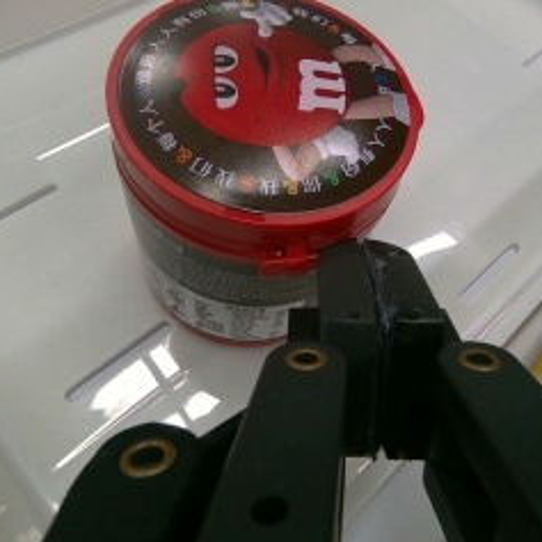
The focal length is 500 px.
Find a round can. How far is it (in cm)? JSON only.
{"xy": [266, 108], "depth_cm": 10.0}
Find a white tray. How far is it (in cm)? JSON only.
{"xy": [17, 351], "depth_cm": 14.7}
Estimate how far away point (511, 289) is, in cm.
17.9
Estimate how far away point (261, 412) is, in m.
0.063
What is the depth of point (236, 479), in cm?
5.3
